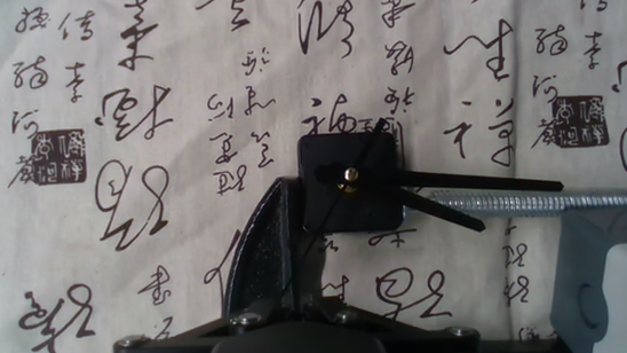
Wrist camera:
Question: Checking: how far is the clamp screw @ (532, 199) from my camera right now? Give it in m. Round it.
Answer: 0.29 metres or so.

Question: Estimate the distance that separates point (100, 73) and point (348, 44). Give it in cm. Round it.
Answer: Around 14 centimetres, point to point.

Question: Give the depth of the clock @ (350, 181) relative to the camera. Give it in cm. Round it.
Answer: The camera is 27 centimetres from the clock @ (350, 181).

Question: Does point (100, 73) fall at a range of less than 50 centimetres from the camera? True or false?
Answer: true

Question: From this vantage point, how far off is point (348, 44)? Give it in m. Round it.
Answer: I'd say 0.30 metres.

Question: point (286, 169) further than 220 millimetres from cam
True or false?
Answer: true

